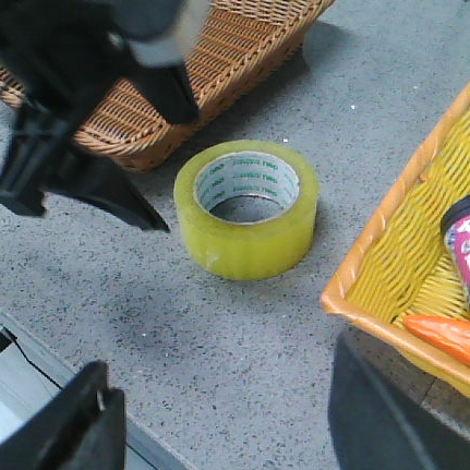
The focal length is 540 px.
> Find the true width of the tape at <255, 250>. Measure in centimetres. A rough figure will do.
I'd estimate 10 centimetres.
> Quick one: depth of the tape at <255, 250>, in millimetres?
About 385 millimetres.
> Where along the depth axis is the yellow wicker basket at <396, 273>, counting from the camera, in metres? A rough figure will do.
Depth: 0.36 metres.
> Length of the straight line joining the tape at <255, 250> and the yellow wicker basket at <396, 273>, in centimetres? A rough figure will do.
It comes to 10 centimetres.
